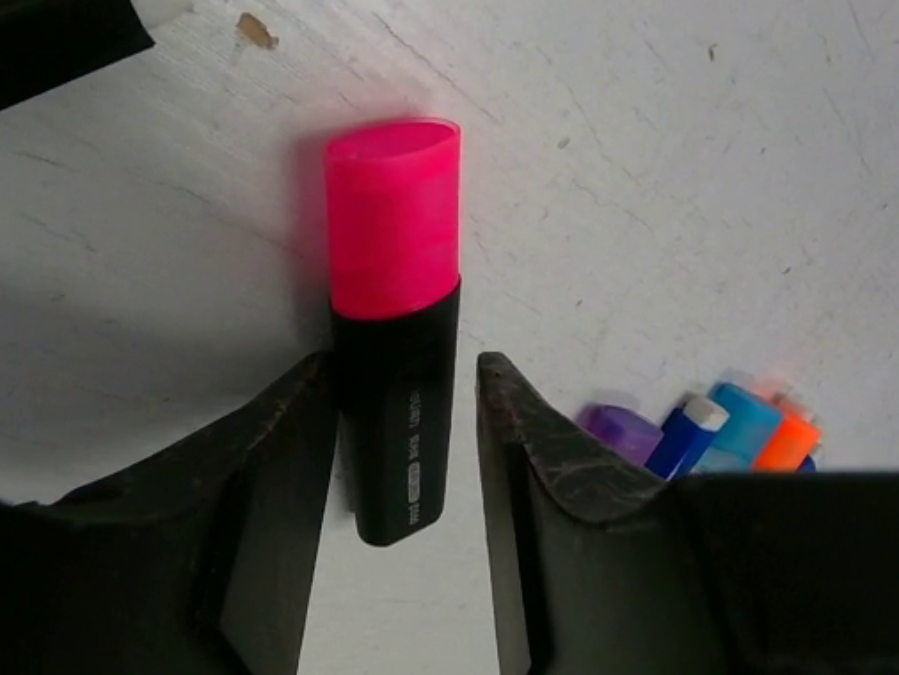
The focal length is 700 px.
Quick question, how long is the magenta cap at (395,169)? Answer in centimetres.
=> Estimated 3.5 centimeters.
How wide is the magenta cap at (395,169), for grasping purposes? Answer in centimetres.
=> About 2.3 centimeters.
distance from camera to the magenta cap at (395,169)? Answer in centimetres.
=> It's 11.3 centimeters away.
